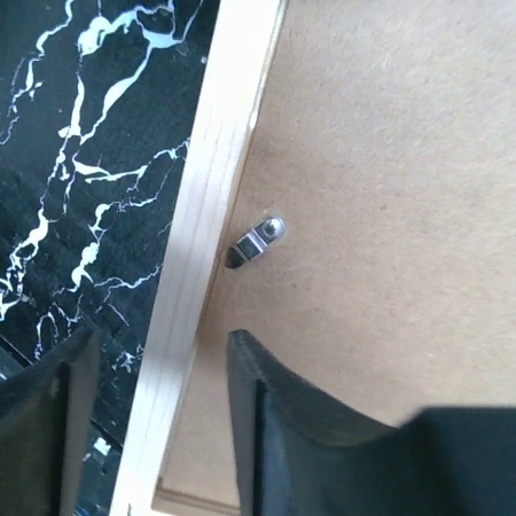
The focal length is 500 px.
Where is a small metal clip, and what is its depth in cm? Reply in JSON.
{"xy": [265, 234], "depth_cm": 23.3}
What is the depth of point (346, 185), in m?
0.217
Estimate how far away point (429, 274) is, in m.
0.216
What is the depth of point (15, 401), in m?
0.088
